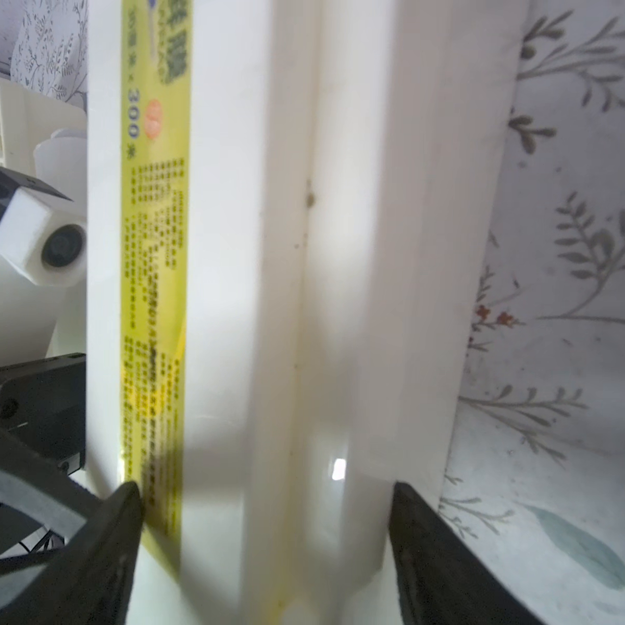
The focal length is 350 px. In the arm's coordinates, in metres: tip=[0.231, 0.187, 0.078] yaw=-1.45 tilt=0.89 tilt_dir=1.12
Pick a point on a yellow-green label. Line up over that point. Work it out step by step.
Yellow-green label: at (153, 35)
Spot straight below the gripper: (267, 506)
Offset right in the image ≈ -0.011 m
Offset up in the image ≈ 0.109 m
Image right, in the arm's axes = (cos(yaw), sin(yaw)) = (cos(-1.45), sin(-1.45)) = (0.121, -0.993)
Image up, in the arm's axes = (-sin(yaw), cos(yaw)) = (0.993, 0.121)
Move = offset right · image right + offset up · image up = -0.011 · (0.121, -0.993) + 0.109 · (0.993, 0.121) = (0.107, 0.024) m
Goal = tip + move = (0.231, 0.187) + (0.107, 0.024) = (0.338, 0.211) m
Length of the move = √(0.107² + 0.024²) = 0.110 m
Lined up before the move (within 0.02 m)? 0.110 ≥ 0.02, so no
